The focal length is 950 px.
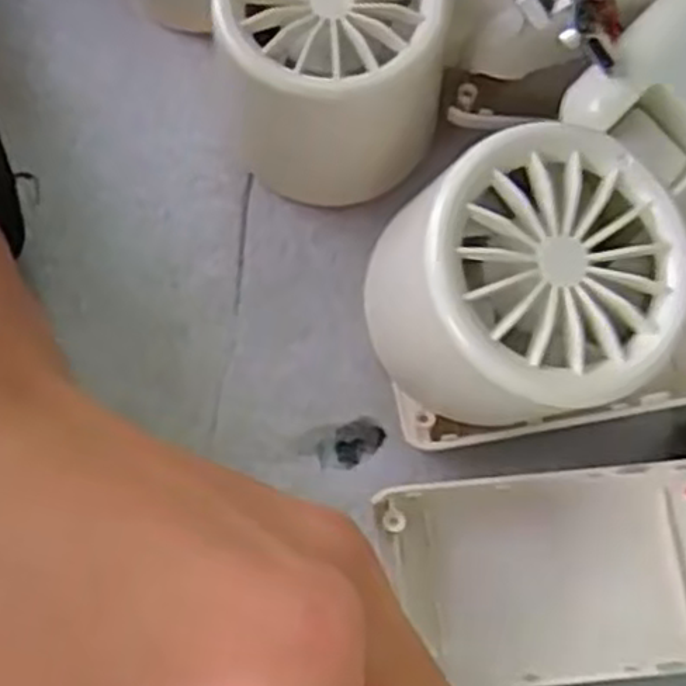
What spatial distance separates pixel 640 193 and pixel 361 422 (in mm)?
91

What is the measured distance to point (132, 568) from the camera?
157 mm

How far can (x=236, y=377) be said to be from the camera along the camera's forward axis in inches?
9.42

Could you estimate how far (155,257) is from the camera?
0.808 ft

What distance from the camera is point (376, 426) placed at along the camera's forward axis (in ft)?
0.782

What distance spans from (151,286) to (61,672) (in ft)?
0.365

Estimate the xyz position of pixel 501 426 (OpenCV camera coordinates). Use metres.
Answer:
(0.036, 0.019, 0.219)

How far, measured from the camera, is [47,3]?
276 millimetres

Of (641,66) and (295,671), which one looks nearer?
(295,671)

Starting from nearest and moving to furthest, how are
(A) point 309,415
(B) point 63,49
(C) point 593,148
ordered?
(C) point 593,148 < (A) point 309,415 < (B) point 63,49

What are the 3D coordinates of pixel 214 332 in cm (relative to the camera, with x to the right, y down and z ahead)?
(-3.2, -0.3, 23.9)

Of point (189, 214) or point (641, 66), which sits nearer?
point (641, 66)

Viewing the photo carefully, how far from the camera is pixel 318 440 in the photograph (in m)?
0.236

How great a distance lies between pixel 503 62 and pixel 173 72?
0.311ft

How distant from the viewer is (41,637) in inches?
6.10

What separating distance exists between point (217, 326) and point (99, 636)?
3.89 inches

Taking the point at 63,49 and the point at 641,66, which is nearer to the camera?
the point at 641,66

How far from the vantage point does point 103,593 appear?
0.156 metres

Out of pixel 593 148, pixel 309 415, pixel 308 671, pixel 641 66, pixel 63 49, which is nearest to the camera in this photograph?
pixel 308 671

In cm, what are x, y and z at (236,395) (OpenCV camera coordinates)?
(-2.6, 1.3, 23.8)

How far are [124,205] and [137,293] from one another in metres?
0.026

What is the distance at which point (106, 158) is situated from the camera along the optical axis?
25.6 cm

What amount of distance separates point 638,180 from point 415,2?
0.067 meters
